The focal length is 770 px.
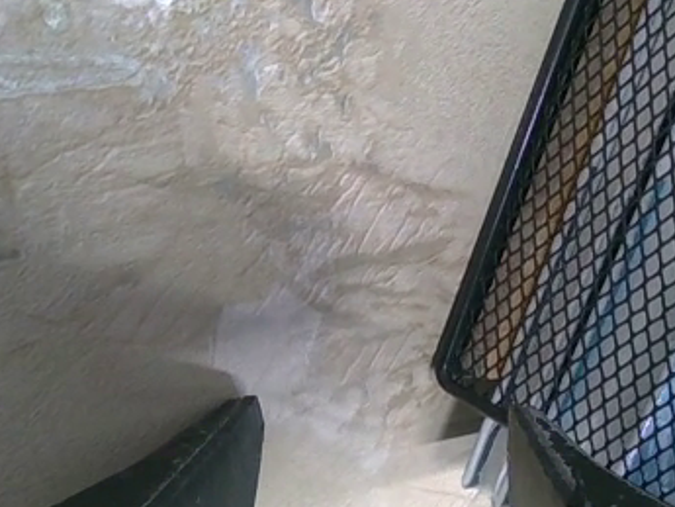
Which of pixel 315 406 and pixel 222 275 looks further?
pixel 315 406

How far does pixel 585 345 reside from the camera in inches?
6.73

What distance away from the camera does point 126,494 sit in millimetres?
97

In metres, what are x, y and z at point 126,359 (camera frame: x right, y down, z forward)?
(-0.035, 0.018, 0.130)

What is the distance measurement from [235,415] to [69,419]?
26mm

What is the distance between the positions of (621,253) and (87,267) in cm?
11.2

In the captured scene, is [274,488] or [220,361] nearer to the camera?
[220,361]

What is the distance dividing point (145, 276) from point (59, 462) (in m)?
0.034

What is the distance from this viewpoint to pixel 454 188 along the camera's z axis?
173 millimetres

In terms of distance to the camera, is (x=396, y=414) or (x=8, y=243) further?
(x=396, y=414)

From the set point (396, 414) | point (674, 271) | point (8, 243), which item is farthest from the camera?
point (396, 414)

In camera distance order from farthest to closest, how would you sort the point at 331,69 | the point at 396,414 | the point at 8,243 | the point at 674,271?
the point at 396,414 → the point at 674,271 → the point at 331,69 → the point at 8,243

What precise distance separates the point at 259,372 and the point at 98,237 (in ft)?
0.152

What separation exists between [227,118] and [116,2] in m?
0.025

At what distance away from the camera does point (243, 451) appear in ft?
0.439

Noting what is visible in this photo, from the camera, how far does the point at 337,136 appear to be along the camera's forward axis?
0.143 meters

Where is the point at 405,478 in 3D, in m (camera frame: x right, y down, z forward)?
(0.019, 0.061, 0.203)

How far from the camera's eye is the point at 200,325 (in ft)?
0.454

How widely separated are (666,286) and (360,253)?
6.6 cm

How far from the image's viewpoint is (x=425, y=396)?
195 mm

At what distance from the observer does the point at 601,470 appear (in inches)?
3.97

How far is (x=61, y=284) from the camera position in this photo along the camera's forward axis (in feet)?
0.388

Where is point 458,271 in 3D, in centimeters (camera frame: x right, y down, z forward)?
(3.0, 0.4, 18.6)
